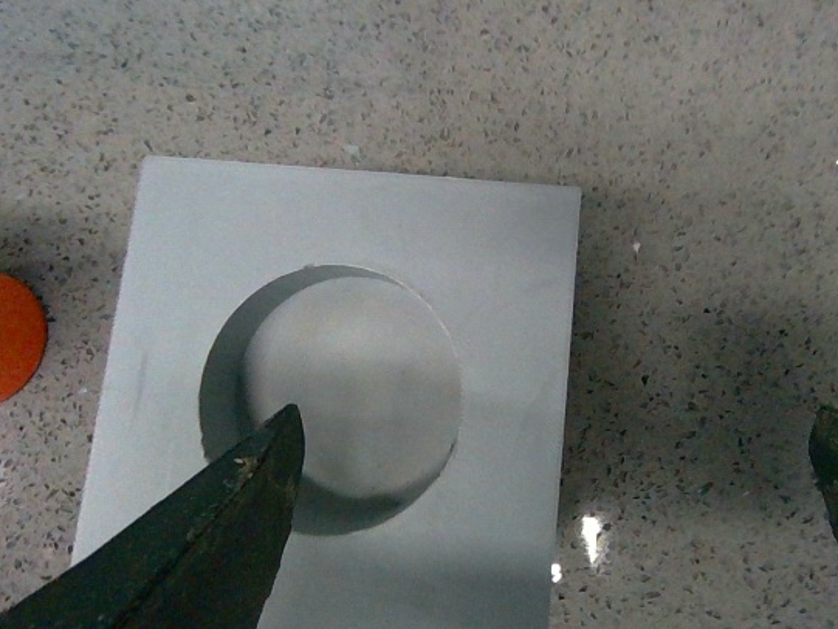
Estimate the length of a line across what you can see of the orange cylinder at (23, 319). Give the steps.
Physical size: about 3.4 cm
Opposite edges: (23, 282), (23, 388)
Size in the image = 388 - 282 = 106 px
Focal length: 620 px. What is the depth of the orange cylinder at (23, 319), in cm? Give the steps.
Depth = focal length * physical size / size in the image = 620 * 3.4 / 106 = 19.9 cm
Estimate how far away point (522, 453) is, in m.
0.11
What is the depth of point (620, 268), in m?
0.20
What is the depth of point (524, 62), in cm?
20.7
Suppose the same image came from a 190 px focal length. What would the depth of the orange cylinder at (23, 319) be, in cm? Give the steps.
Depth = focal length * physical size / size in the image = 190 * 3.4 / 106 = 6.1 cm
